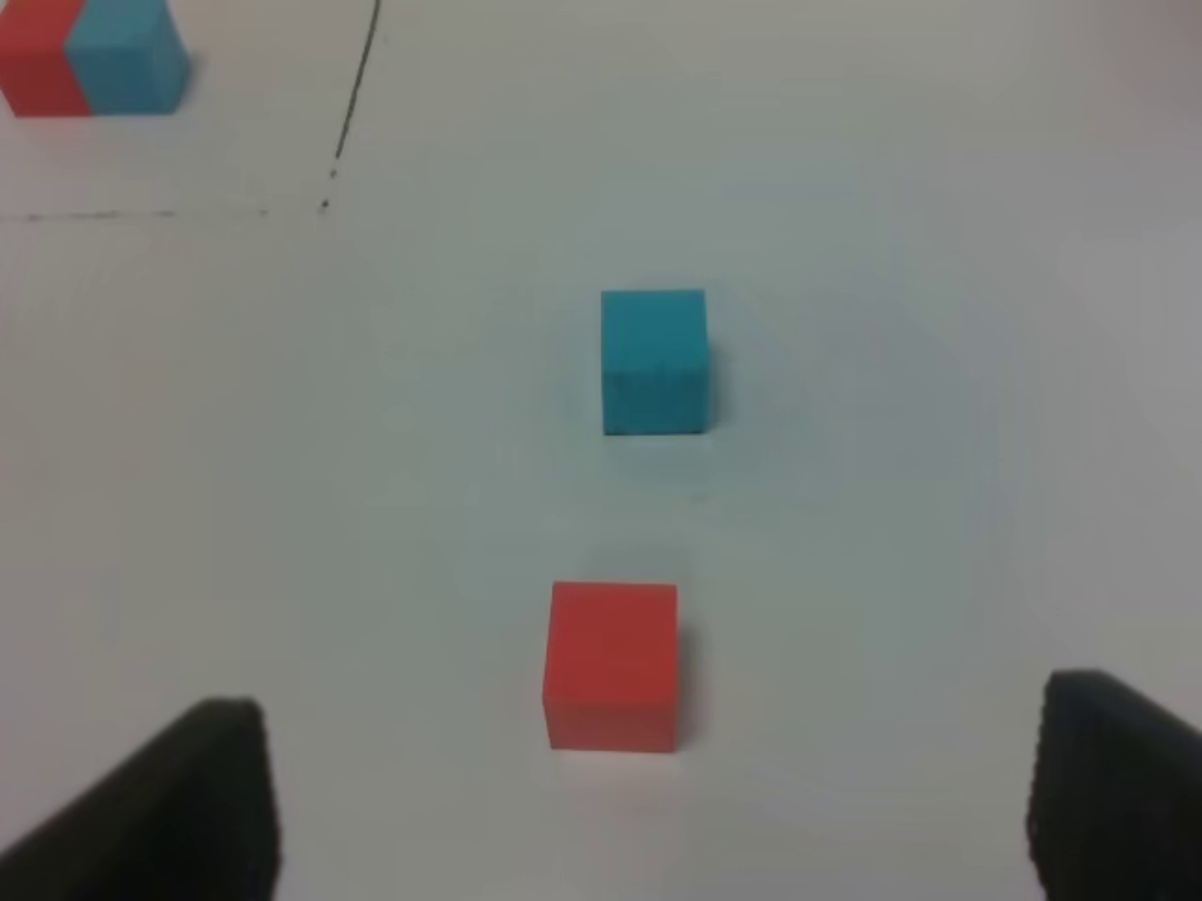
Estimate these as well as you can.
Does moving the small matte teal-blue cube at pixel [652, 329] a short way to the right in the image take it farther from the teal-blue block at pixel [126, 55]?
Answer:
yes
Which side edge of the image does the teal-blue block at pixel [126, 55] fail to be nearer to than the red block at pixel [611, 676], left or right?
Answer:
right
